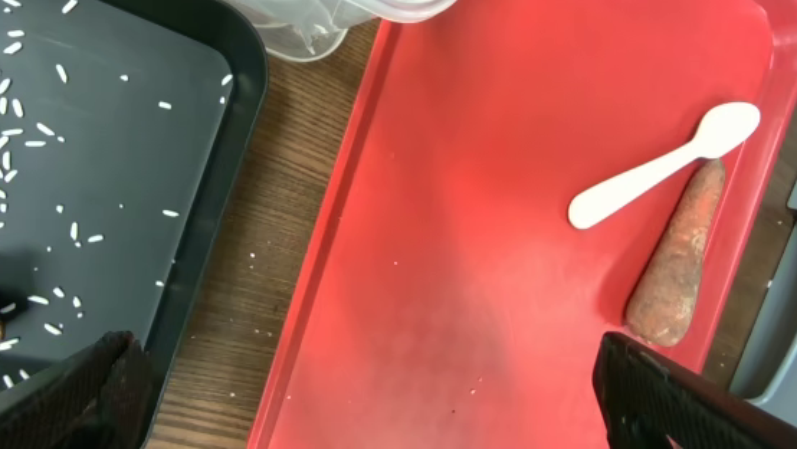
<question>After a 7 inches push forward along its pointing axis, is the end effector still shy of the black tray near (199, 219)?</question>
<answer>Nope</answer>
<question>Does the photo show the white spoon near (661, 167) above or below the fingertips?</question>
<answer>Above.</answer>
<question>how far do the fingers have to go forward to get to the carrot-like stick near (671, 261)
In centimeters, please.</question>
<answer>Roughly 17.5 centimeters.</answer>
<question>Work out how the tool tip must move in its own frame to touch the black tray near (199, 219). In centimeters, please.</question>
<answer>Left: 7.4 centimeters, down: 2.7 centimeters, forward: 10.4 centimeters.</answer>
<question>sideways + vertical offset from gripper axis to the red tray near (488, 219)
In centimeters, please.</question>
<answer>Right: 6.5 centimeters, down: 5.7 centimeters.</answer>
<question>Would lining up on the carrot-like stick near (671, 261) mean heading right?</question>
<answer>Yep</answer>
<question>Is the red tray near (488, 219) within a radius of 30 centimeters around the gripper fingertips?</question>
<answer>Yep</answer>
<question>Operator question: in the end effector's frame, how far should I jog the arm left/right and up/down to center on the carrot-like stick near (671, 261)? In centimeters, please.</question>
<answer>Right: 19.0 centimeters, down: 9.7 centimeters.</answer>
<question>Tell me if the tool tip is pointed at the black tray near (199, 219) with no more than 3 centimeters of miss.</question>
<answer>Nope</answer>
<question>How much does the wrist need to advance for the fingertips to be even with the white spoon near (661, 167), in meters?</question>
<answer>Approx. 0.197 meters.</answer>
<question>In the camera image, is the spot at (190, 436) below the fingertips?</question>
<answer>Yep.</answer>
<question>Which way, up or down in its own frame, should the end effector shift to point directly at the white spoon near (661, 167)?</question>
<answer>Down.</answer>
